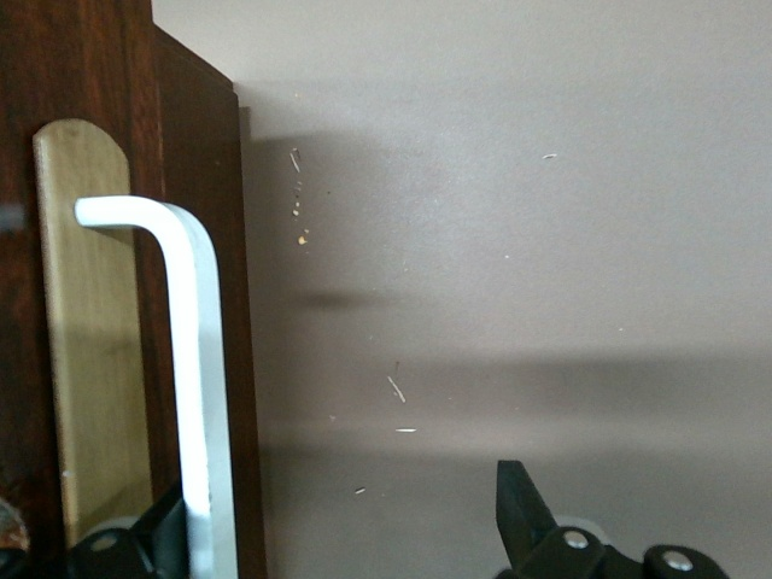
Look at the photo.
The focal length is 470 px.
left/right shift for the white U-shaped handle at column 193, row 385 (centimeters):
3.9 to the left
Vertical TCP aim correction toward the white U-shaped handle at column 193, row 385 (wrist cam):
up
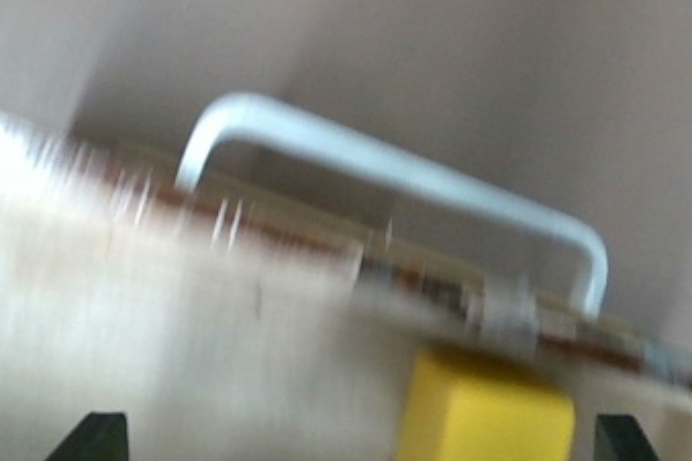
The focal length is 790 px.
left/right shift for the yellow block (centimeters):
3.6 to the right
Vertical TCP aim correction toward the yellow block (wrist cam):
down
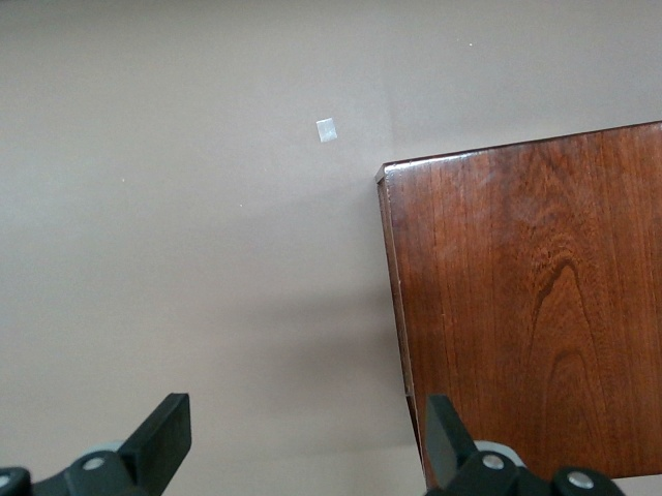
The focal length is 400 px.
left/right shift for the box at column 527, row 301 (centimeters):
19.2 to the right
